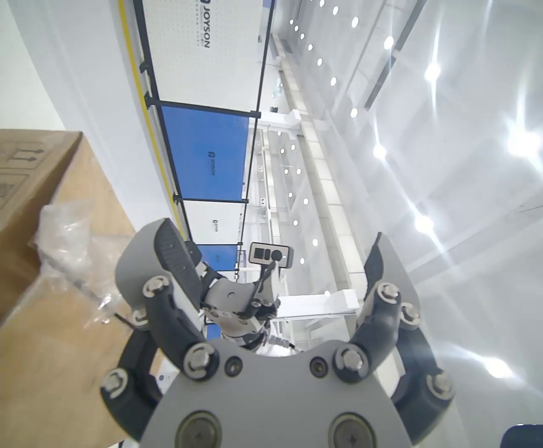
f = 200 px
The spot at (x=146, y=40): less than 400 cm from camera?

Yes.

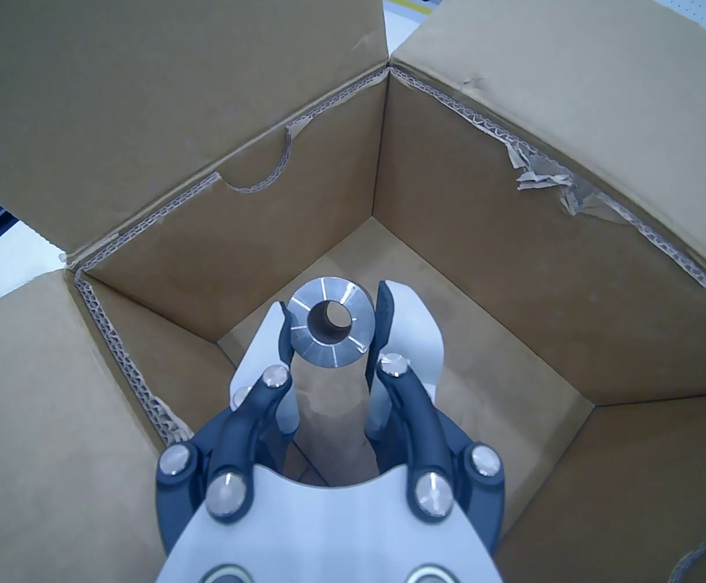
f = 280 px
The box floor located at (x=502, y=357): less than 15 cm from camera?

No.

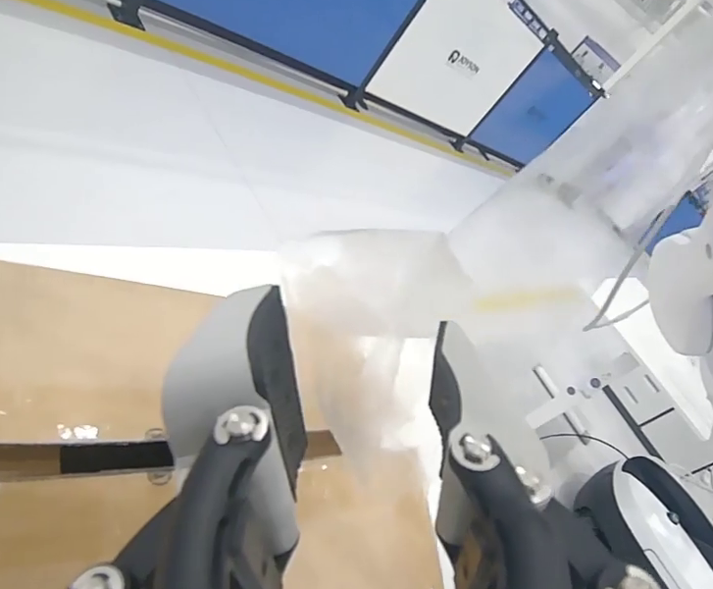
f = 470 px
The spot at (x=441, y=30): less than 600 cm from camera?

Yes.

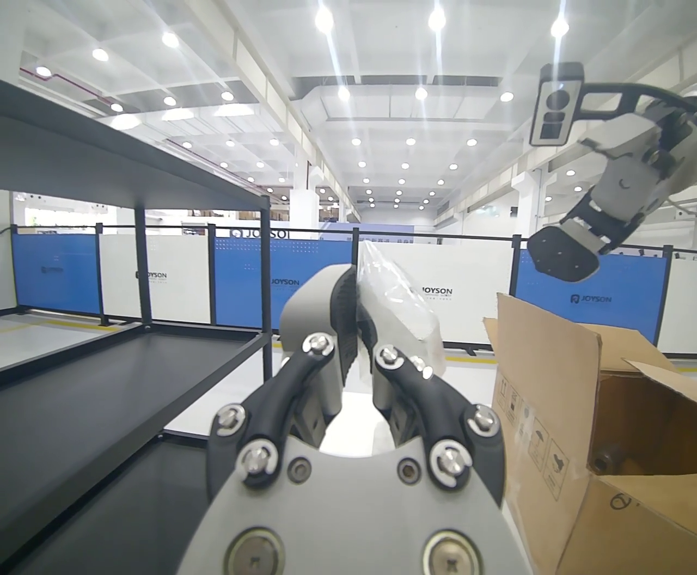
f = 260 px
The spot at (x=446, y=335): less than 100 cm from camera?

No.

